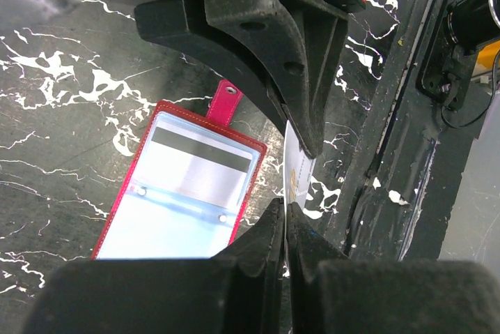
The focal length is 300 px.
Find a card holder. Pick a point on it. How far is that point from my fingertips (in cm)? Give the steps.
Where the fingertips would meet: at (285, 205), depth: about 14.9 cm
Card holder: at (179, 206), depth: about 25.8 cm
Ahead = object depth - fingertip depth = 25.8 - 14.9 = 10.9 cm
Right of the fingertips: about -9.3 cm
Down from the fingertips: about 1.4 cm
Straight-line distance = sqrt(ahead^2 + right^2 + down^2) = sqrt(10.9^2 + (-9.3)^2 + 1.4^2) = 14.4 cm
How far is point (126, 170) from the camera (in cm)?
25.1
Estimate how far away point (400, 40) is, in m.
0.35
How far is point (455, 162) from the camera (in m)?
0.37
